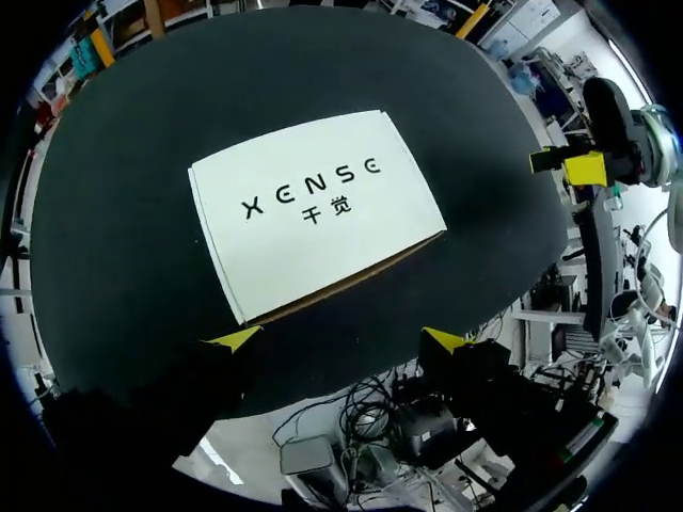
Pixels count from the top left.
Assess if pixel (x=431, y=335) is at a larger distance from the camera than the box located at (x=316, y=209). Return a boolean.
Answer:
False
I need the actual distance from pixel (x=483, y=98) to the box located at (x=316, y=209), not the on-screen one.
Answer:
45.6 cm
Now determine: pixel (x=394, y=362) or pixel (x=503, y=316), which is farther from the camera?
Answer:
Pixel (x=503, y=316).
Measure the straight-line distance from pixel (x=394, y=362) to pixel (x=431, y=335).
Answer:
About 15.3 cm, straight-line.
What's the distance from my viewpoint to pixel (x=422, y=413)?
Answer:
Depth: 76.4 cm.
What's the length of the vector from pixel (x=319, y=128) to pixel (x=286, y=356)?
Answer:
That's roughly 21.0 cm.
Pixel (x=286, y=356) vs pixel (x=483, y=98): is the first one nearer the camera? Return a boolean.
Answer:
True
